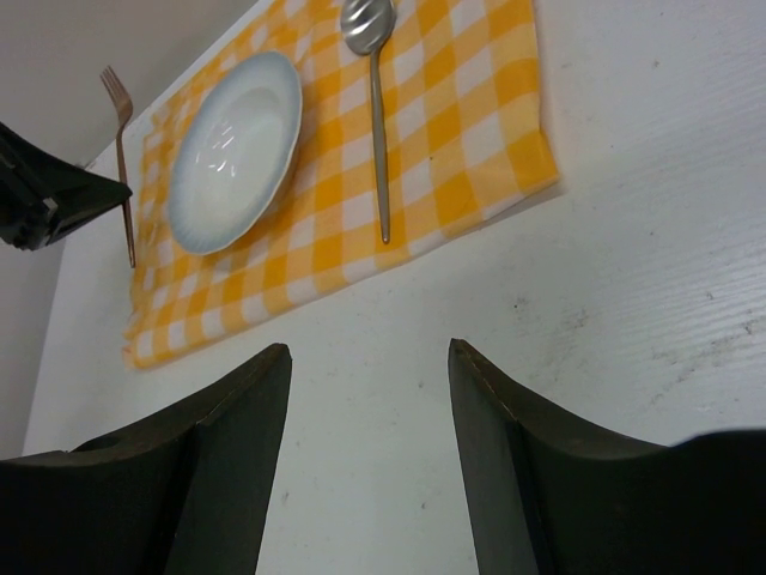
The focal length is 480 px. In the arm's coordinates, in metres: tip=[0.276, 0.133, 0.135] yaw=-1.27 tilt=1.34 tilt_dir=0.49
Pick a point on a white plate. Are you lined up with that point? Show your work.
White plate: pixel (235, 158)
Going straight down, the gripper lands at: (520, 398)
Gap right in the picture ≈ -0.230 m
Gap up in the picture ≈ 0.240 m
Picture right, in the arm's axes = (cos(yaw), sin(yaw)) = (cos(-1.27), sin(-1.27)) = (0.296, -0.955)
Picture up, in the arm's axes = (-sin(yaw), cos(yaw)) = (0.955, 0.296)
Move = gap right × picture right + gap up × picture up = -0.230 × (0.296, -0.955) + 0.240 × (0.955, 0.296) = (0.161, 0.291) m
New position = tip + move = (0.276, 0.133) + (0.161, 0.291) = (0.437, 0.424) m
Length of the move = √(0.161² + 0.291²) = 0.333 m
Lined up (within 0.02 m)? 0.333 ≥ 0.02, so no
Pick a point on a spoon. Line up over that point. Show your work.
Spoon: pixel (368, 20)
Going straight down, the gripper lands at: (520, 398)
Gap right in the picture ≈ -0.066 m
Gap up in the picture ≈ 0.280 m
Picture right, in the arm's axes = (cos(yaw), sin(yaw)) = (cos(-1.27), sin(-1.27)) = (0.296, -0.955)
Picture up, in the arm's axes = (-sin(yaw), cos(yaw)) = (0.955, 0.296)
Move = gap right × picture right + gap up × picture up = -0.066 × (0.296, -0.955) + 0.280 × (0.955, 0.296) = (0.248, 0.146) m
New position = tip + move = (0.276, 0.133) + (0.248, 0.146) = (0.524, 0.279) m
Length of the move = √(0.248² + 0.146²) = 0.288 m
Lined up already (within 0.02 m)? 0.288 ≥ 0.02, so no
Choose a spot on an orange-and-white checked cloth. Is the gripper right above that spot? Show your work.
Orange-and-white checked cloth: pixel (469, 152)
Going straight down, the gripper lands at: (520, 398)
Gap right in the picture ≈ -0.002 m
Gap up in the picture ≈ 0.133 m
Picture right, in the arm's axes = (cos(yaw), sin(yaw)) = (cos(-1.27), sin(-1.27)) = (0.296, -0.955)
Picture up, in the arm's axes = (-sin(yaw), cos(yaw)) = (0.955, 0.296)
Move = gap right × picture right + gap up × picture up = -0.002 × (0.296, -0.955) + 0.133 × (0.955, 0.296) = (0.126, 0.041) m
New position = tip + move = (0.276, 0.133) + (0.126, 0.041) = (0.402, 0.174) m
Length of the move = √(0.126² + 0.041²) = 0.133 m
Lined up (within 0.02 m)? 0.133 ≥ 0.02, so no
